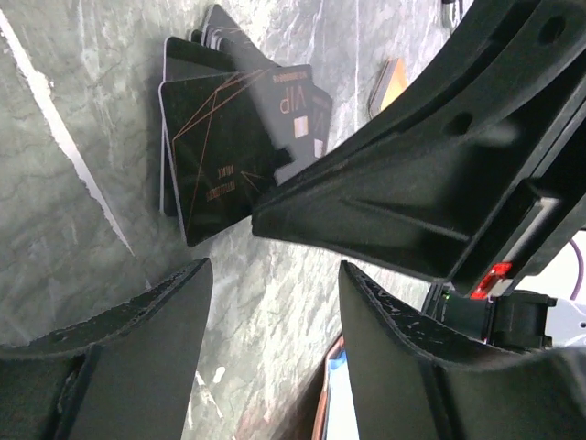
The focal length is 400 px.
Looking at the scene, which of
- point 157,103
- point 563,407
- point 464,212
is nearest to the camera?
point 563,407

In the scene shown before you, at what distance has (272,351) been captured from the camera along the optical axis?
205 mm

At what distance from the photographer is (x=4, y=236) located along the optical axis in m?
0.093

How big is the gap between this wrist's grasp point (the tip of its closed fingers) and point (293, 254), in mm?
63

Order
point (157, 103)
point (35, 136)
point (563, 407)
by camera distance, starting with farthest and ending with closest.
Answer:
1. point (157, 103)
2. point (35, 136)
3. point (563, 407)

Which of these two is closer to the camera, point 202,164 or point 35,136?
point 35,136

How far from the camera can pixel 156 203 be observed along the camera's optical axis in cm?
13.0

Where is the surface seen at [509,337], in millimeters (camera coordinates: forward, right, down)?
(482, 265, 144)

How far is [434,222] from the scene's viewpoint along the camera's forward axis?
0.483 ft

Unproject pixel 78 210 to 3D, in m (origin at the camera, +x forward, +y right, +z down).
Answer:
(0.108, -0.059, -0.003)

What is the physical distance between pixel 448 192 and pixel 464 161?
0.044 feet

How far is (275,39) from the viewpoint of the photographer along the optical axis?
0.576 feet

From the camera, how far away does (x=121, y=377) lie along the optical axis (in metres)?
0.071

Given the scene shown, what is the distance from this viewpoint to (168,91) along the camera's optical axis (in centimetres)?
11.7

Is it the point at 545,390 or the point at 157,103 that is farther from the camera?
the point at 157,103

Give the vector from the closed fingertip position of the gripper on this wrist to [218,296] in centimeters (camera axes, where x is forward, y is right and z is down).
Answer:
(1.4, -2.3, 1.3)

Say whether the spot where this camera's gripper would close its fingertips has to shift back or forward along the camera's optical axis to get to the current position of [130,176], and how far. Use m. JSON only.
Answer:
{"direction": "back", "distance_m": 0.028}

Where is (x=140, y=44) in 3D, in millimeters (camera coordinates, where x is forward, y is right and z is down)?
(119, -46, -53)

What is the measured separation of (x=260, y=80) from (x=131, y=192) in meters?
0.067

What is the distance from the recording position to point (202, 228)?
13.9 cm

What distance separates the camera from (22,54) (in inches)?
3.62

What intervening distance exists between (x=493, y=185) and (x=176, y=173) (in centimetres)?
10.6

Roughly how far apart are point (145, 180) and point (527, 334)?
49.7cm

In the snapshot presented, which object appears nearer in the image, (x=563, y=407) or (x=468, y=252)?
(x=563, y=407)

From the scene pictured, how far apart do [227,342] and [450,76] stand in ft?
0.449

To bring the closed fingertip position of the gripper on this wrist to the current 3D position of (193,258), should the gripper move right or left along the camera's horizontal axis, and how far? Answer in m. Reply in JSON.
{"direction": "left", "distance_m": 0.030}

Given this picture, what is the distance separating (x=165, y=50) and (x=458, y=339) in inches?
4.32
